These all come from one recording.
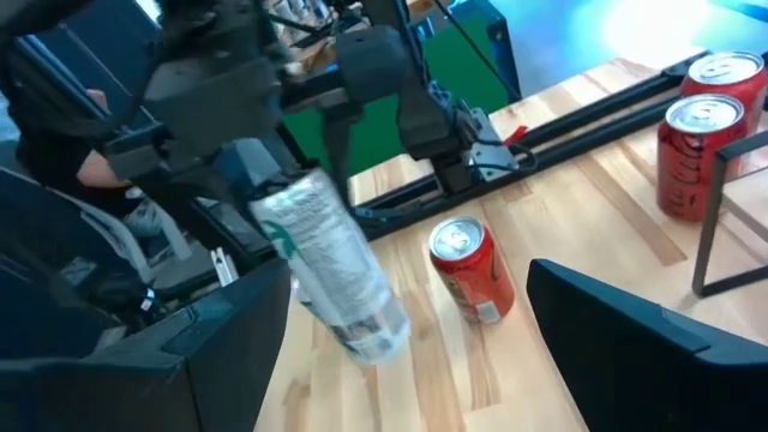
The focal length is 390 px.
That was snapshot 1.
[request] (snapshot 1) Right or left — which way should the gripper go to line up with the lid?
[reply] right
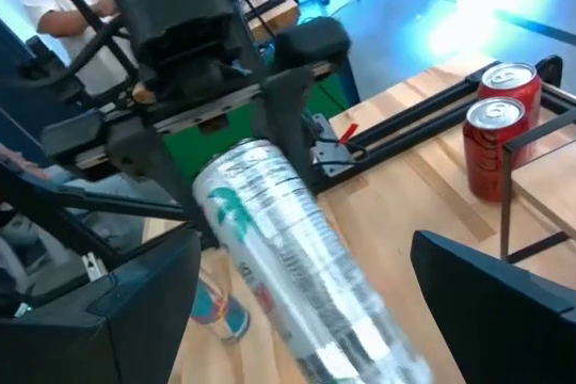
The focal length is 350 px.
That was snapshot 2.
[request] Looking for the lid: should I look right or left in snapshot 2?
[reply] right
